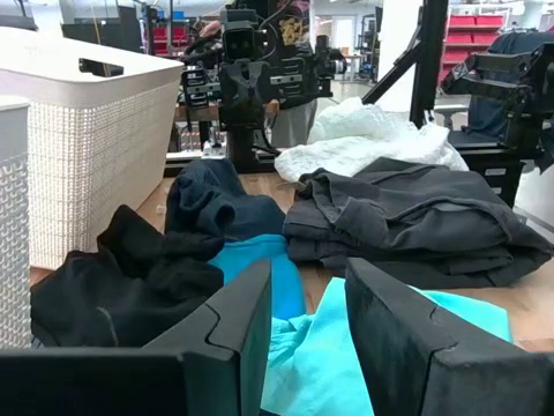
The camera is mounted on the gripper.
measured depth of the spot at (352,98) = 72.4 cm.
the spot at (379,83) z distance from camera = 73.2 cm.
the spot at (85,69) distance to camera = 67.2 cm.
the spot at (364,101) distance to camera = 73.8 cm.
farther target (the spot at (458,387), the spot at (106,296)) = The spot at (106,296).
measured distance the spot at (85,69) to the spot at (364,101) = 52.2 cm.
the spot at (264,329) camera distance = 8.3 cm.
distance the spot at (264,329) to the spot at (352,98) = 70.1 cm.
